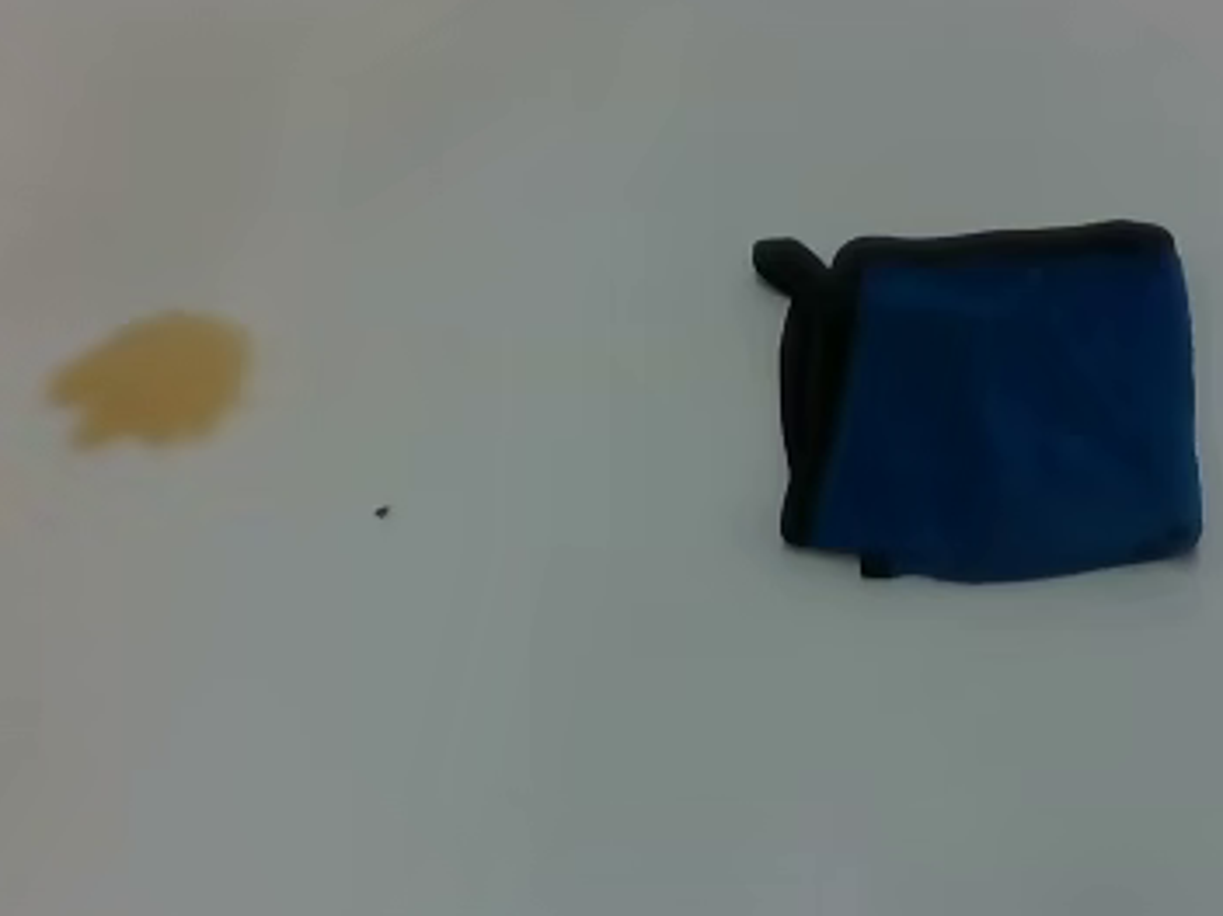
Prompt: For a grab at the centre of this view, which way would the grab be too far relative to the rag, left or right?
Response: left

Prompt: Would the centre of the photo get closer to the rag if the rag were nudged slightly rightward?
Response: no

